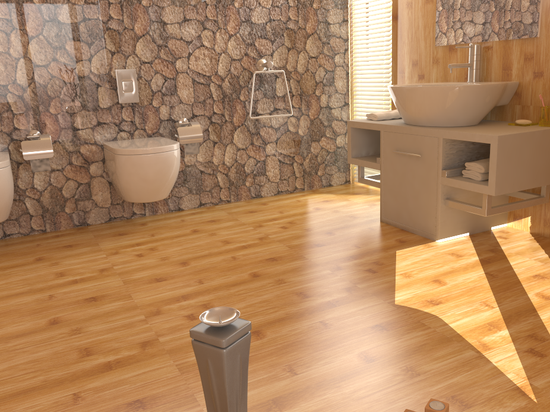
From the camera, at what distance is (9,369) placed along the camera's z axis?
1.68m

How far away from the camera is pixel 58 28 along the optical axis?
9.83ft

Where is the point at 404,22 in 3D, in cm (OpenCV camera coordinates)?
(83, -118, 336)

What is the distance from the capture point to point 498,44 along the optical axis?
2753 millimetres

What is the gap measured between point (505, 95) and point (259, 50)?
1.63 meters

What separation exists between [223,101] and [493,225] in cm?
186

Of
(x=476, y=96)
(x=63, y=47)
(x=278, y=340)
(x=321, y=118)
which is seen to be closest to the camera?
(x=278, y=340)

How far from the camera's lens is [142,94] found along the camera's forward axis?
3273 mm

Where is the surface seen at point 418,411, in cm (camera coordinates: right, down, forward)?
(37, 54, 137)

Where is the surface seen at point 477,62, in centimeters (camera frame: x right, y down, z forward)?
(109, -77, 282)

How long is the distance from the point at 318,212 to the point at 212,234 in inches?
29.1

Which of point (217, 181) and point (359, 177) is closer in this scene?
point (359, 177)

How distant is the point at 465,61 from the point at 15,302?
2.59 metres

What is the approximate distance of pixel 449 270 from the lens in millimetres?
2297

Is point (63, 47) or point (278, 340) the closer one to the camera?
point (278, 340)

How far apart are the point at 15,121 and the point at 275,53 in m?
1.69

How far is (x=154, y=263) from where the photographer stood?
2.57 m

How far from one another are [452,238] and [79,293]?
5.96 ft

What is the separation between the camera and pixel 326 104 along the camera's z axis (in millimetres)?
3882

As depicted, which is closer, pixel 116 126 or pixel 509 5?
pixel 509 5

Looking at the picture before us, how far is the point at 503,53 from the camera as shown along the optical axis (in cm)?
273

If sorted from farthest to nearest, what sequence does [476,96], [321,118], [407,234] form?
[321,118]
[407,234]
[476,96]

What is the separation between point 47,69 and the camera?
3010mm
